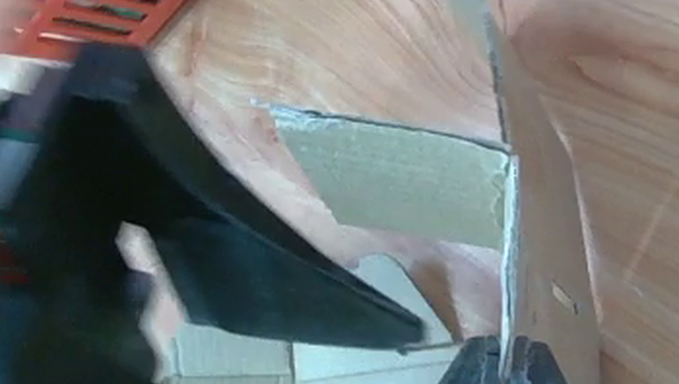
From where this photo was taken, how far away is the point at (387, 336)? Approx. 263 millimetres.
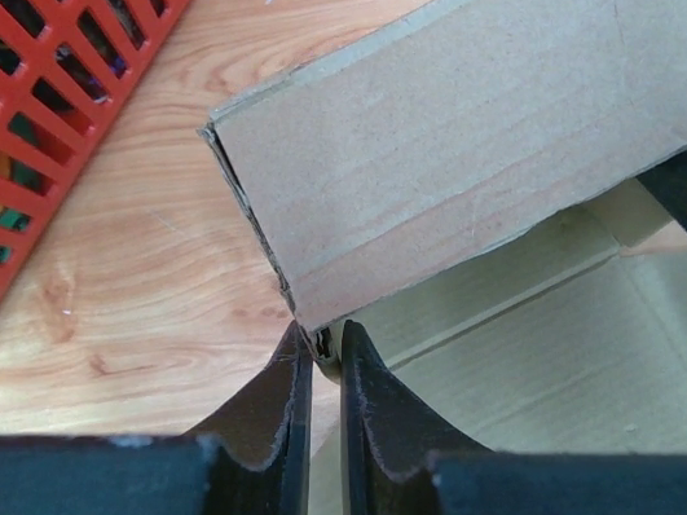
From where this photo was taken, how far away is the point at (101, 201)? Approx. 233 millimetres.
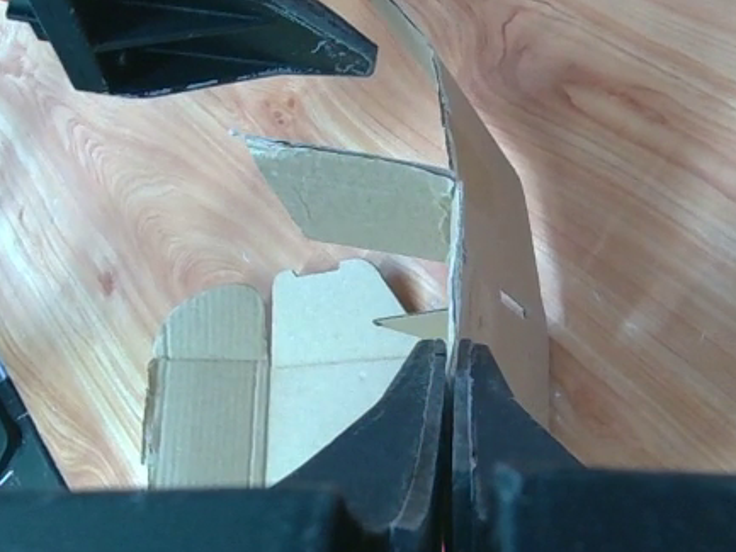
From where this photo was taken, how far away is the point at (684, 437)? Approx. 243 millimetres.
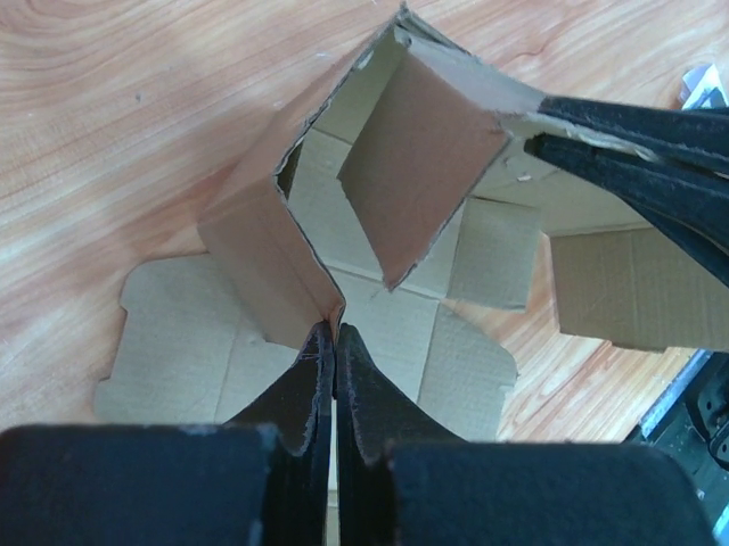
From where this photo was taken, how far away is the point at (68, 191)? Approx. 174 millimetres.
